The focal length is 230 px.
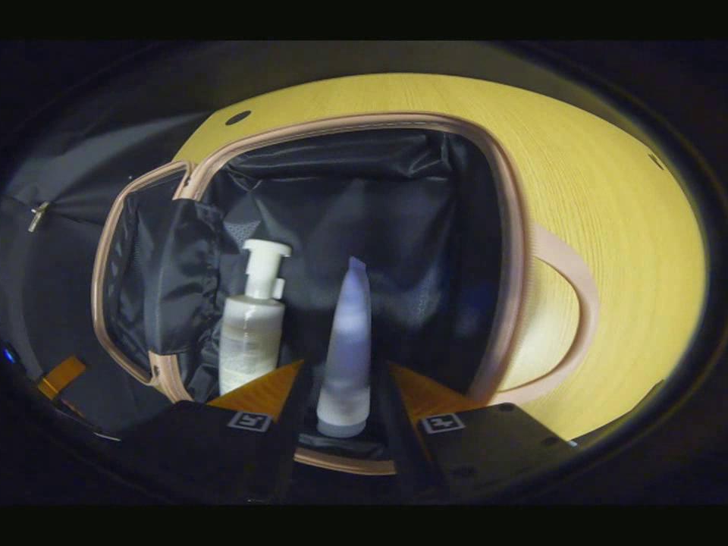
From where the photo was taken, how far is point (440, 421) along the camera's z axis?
0.218 feet

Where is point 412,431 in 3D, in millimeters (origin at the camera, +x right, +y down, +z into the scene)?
(21, 66, 63)

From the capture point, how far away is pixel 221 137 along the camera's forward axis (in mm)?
297

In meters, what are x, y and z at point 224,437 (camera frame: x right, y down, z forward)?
(-0.046, 0.062, 0.044)

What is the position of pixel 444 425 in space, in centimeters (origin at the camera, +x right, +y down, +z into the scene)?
(3.3, 6.4, 6.3)

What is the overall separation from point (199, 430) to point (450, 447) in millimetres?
89

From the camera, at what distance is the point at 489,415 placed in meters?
0.06

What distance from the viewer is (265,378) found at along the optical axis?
111 millimetres

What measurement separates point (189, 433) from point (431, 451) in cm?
8.4

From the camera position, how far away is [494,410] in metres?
0.07

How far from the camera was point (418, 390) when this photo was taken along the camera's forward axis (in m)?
0.10

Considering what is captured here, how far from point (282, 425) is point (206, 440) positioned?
0.119 feet

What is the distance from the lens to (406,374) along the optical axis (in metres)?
0.12

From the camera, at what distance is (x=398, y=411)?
0.278 feet

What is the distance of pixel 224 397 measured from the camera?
0.08 meters
